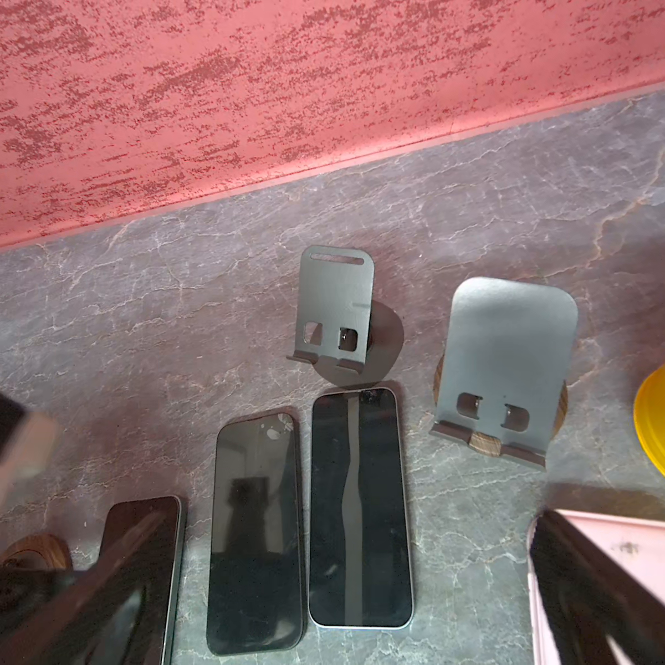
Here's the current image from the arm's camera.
Input: Relative to the point where the closed fingertips meet, find the position of the all-black phone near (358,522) along the camera axes x right, y down, z forward. Give the answer in millimeters.
Output: (10, 82, 170)
Input: What is the vector from the point where the gripper's fingertips close together to the wooden disc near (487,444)? Camera axes: x right, y down, z forward. Unit: millimeters.
Output: (91, 22, 145)
